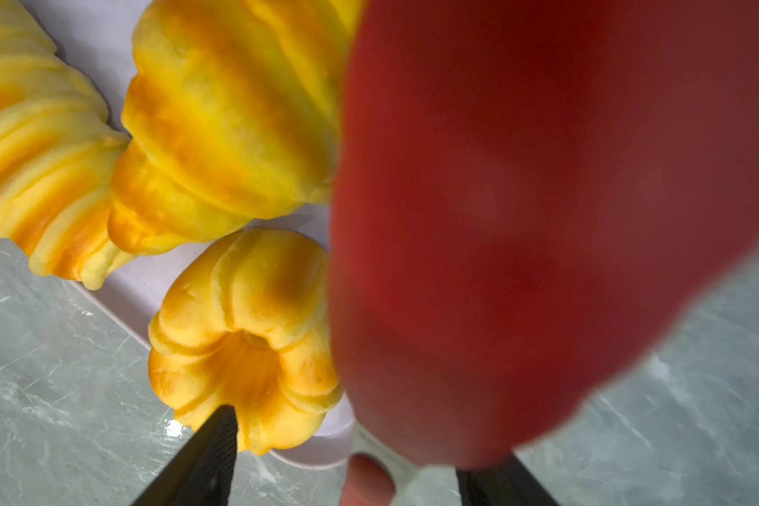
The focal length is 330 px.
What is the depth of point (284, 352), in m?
0.12
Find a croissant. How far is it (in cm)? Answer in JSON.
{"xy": [241, 42], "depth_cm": 9.8}
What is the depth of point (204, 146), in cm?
9.9
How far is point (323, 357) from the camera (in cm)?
12.6
